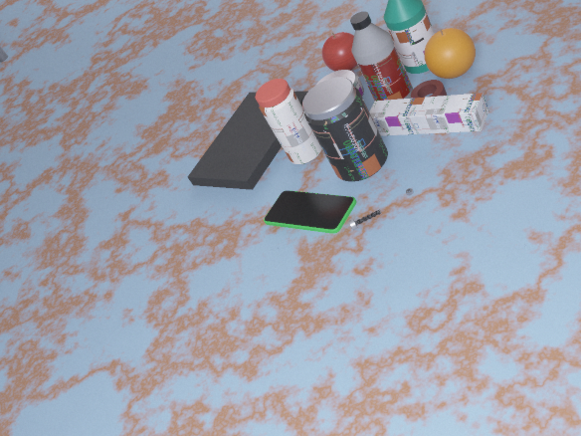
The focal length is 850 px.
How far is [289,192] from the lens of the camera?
1.34 m

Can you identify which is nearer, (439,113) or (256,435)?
(256,435)

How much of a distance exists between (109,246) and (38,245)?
0.608 ft

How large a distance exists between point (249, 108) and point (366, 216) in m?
0.42

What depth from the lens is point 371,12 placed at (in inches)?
64.48

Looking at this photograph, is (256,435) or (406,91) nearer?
(256,435)

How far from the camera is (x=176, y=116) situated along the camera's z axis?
1683 millimetres

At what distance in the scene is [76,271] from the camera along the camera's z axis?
146.2 centimetres

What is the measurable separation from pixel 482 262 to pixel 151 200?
65.7 centimetres

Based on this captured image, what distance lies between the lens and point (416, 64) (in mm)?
1417

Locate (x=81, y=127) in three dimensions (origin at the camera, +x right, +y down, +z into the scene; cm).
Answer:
(-44.9, -19.3, 182.8)

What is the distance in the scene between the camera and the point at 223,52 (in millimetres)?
1787

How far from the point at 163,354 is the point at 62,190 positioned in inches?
22.99

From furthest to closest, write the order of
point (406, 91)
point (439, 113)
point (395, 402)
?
point (406, 91) → point (439, 113) → point (395, 402)

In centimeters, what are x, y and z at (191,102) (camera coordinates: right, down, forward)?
(-19.7, -23.1, 169.8)

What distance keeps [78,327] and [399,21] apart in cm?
70.6

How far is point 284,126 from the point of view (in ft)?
4.38

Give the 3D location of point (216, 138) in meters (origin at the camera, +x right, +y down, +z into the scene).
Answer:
(-0.132, -0.141, 1.520)

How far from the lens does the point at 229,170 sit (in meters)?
1.43

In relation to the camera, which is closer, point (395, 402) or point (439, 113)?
point (395, 402)

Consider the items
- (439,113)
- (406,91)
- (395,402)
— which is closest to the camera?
(395,402)

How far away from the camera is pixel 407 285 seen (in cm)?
111.2

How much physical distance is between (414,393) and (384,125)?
49.0cm
